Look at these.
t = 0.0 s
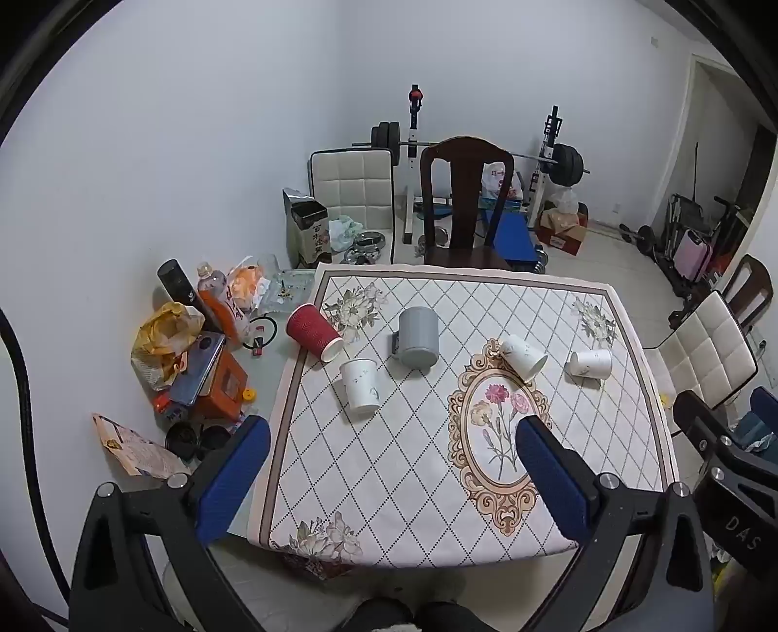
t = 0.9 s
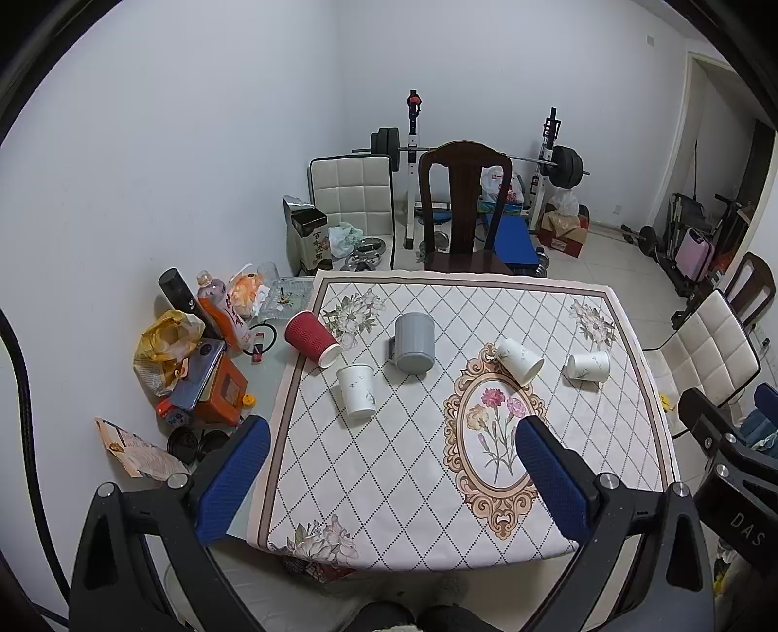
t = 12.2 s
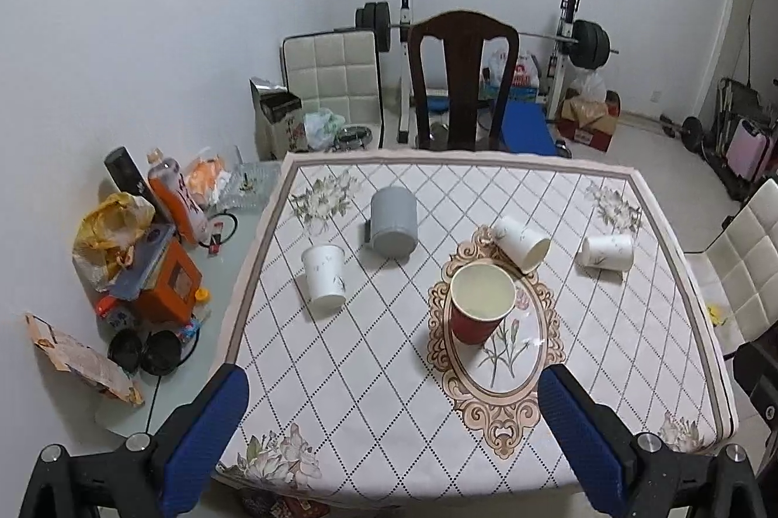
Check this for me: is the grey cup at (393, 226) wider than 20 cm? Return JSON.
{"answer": false}

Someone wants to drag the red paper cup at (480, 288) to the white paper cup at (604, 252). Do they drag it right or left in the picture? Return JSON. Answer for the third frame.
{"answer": "right"}

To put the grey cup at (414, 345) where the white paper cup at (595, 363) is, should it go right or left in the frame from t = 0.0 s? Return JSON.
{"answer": "right"}

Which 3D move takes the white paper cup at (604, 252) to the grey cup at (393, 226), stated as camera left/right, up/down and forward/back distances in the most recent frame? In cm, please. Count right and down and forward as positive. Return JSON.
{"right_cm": -37.6, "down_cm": -4.1, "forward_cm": 2.3}

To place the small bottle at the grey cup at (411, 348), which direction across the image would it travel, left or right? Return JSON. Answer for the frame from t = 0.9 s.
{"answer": "right"}

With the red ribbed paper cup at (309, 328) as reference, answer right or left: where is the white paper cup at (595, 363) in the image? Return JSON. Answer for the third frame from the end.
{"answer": "right"}

